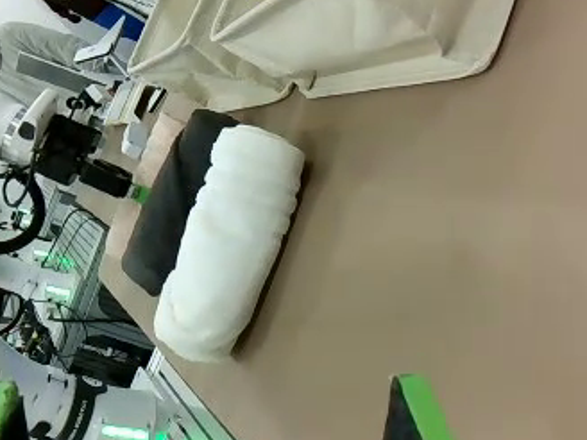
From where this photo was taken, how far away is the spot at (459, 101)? 0.440 meters
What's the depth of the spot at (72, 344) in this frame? 1.975 meters
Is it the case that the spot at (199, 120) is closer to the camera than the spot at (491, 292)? no
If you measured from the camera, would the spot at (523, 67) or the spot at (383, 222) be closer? the spot at (523, 67)
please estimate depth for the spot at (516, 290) 0.337 meters
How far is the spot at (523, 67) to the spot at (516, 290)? 0.149 meters
